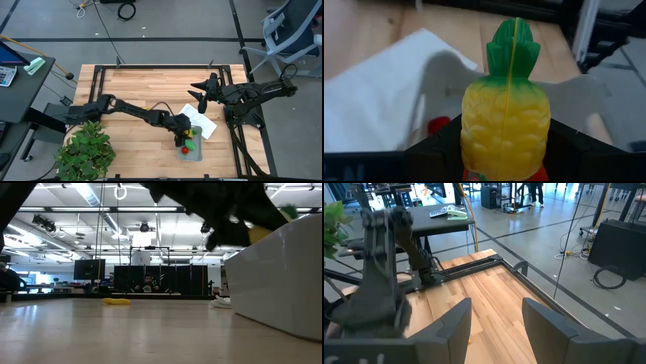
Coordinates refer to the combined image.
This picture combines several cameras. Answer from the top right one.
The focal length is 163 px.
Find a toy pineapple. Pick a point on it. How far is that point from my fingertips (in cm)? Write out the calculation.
Where the fingertips would meet: pixel (501, 120), depth ≈ 11.0 cm
Toy pineapple: pixel (505, 123), depth ≈ 6.8 cm
Forward = object depth - fingertip depth = 6.8 - 11.0 = -4.2 cm
Right of the fingertips ≈ -0.2 cm
Down from the fingertips ≈ -0.6 cm
Straight-line distance = sqrt(forward^2 + right^2 + down^2) = sqrt((-4.2)^2 + (-0.2)^2 + (-0.6)^2) = 4.2 cm
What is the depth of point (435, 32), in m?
0.277
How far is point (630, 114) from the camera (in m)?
1.402
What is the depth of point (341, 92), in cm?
18.5
